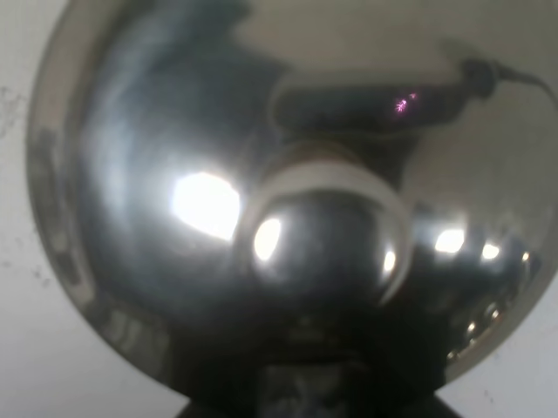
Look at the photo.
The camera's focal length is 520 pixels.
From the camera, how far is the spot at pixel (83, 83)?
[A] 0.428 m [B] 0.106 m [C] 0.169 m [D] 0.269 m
[C] 0.169 m
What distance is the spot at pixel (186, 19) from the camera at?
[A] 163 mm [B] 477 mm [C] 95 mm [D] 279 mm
[A] 163 mm
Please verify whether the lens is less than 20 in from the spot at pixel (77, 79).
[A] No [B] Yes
[B] Yes
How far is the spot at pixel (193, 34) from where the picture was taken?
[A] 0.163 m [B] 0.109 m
[A] 0.163 m
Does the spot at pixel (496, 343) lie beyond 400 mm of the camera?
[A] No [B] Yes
[A] No
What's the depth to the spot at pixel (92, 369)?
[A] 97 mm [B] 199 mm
[B] 199 mm
